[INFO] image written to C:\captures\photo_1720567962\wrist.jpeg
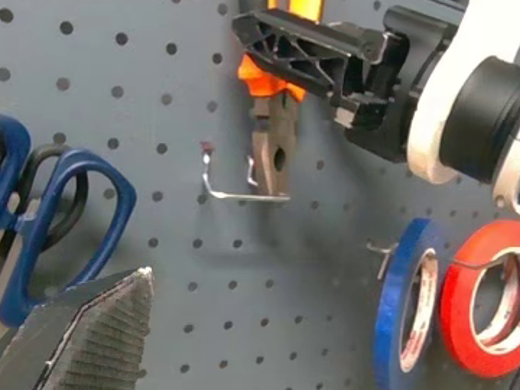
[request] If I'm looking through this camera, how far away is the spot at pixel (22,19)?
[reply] 260 millimetres
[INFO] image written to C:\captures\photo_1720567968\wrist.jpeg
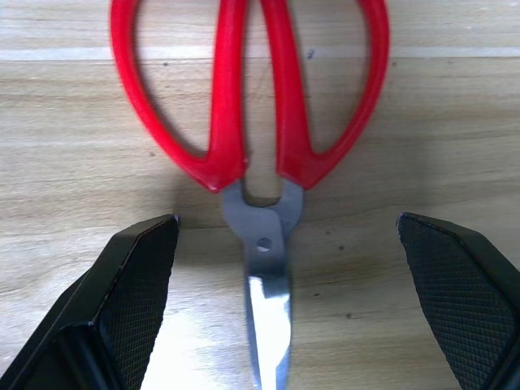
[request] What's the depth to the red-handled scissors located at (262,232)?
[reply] 105 millimetres
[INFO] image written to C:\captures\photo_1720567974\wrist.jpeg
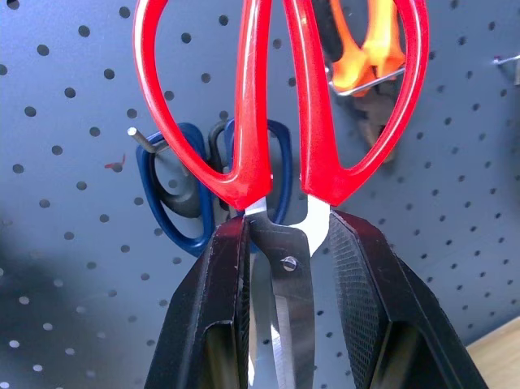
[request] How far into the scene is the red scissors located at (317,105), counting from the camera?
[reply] 93 millimetres
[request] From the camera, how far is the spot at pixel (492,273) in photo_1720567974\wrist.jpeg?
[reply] 309 millimetres
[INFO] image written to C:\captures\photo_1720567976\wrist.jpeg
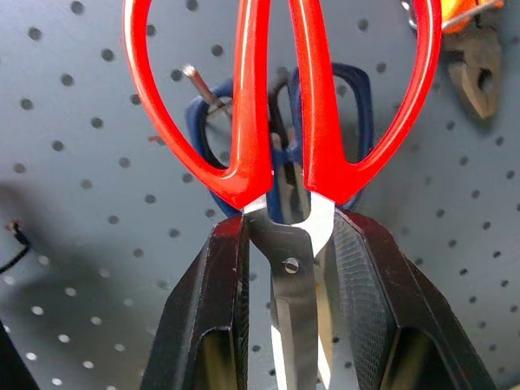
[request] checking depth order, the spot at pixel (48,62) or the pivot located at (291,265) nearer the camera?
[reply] the pivot located at (291,265)
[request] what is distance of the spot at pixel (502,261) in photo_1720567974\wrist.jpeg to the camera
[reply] 306 millimetres
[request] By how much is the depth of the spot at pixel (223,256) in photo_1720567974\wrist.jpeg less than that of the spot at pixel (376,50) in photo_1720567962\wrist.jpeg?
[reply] 156 millimetres
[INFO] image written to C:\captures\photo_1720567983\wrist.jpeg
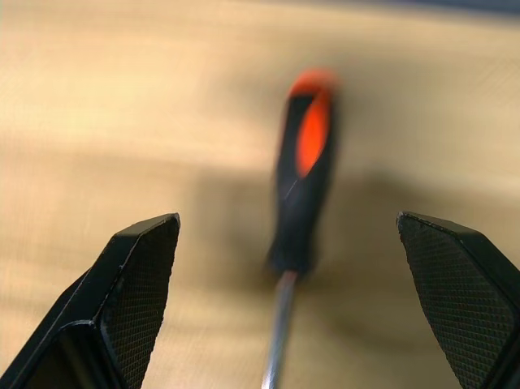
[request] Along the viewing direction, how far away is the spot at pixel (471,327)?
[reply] 68 millimetres
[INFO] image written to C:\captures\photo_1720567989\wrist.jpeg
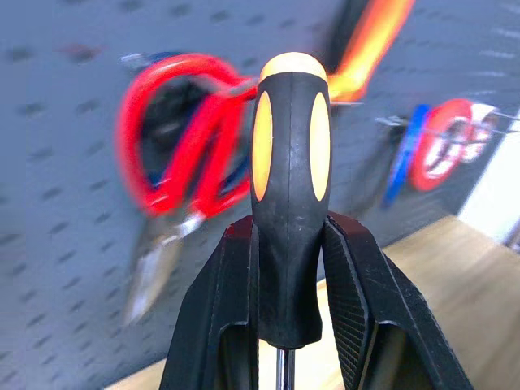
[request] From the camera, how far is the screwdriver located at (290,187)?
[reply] 90 millimetres
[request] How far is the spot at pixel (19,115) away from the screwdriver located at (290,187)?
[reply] 126 millimetres
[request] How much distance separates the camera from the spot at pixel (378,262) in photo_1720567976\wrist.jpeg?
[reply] 73 millimetres
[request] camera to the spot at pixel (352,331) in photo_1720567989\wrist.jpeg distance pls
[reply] 68 millimetres
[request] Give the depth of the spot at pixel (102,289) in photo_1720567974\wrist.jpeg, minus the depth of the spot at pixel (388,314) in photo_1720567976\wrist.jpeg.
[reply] 175 millimetres
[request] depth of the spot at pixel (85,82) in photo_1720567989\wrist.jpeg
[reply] 144 millimetres
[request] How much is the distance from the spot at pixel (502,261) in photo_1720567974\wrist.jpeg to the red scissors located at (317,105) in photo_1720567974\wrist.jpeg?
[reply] 319 millimetres
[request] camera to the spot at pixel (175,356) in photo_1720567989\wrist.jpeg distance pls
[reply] 59 millimetres
